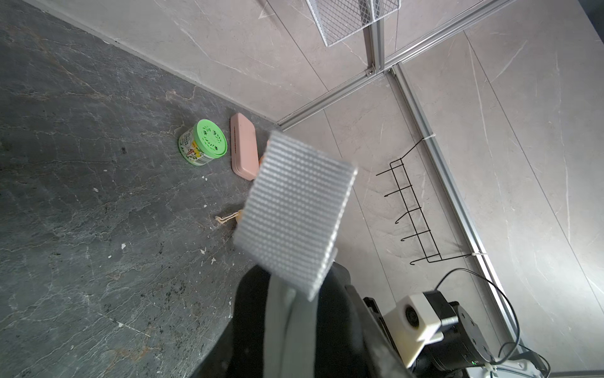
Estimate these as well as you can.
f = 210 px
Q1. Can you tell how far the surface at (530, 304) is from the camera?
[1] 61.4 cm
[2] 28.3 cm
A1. 1

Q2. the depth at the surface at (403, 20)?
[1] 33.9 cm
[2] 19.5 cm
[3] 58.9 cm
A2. 3

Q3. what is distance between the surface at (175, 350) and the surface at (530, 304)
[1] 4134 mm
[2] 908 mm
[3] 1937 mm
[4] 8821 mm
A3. 2

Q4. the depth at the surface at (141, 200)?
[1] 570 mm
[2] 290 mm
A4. 2

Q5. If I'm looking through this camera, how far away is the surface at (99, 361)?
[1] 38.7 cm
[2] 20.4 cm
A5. 2

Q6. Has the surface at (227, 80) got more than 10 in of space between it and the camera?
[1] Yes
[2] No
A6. 1

